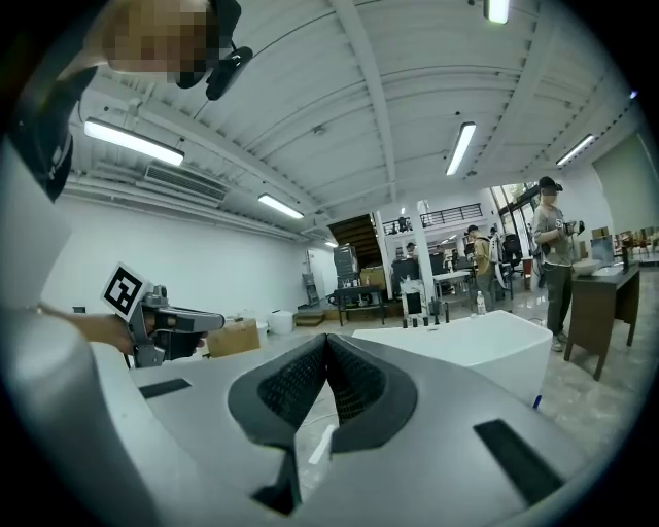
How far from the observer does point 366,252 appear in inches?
211.48

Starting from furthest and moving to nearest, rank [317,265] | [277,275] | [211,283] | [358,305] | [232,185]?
[317,265], [277,275], [358,305], [211,283], [232,185]

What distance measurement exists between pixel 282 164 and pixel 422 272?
3.45 m

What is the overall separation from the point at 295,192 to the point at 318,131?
4.045 feet

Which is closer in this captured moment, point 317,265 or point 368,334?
point 368,334

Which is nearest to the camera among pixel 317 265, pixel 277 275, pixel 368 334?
pixel 368 334

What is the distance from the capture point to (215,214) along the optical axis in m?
2.37

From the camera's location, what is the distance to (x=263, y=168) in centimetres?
193.3

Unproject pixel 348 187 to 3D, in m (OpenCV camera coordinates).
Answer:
(0.400, -1.541, 3.033)

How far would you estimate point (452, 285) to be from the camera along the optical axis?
124.33 inches

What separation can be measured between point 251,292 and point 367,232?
146.13 inches

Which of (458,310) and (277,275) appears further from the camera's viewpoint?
(277,275)

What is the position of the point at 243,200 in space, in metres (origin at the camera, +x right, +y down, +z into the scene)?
(-1.753, -1.265, 2.825)

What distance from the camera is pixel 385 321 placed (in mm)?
3181

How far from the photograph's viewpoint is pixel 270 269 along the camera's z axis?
13.152 feet

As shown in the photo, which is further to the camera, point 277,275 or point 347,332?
point 277,275

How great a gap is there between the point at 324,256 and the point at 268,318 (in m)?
3.38

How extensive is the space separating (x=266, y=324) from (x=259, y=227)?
214.3 cm

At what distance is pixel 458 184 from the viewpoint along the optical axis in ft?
9.70

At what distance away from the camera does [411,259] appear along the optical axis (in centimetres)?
352.2

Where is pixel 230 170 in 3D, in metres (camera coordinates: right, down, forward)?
(-1.487, -1.377, 1.903)

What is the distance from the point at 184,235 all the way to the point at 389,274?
4.57m

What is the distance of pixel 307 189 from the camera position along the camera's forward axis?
9.573 ft
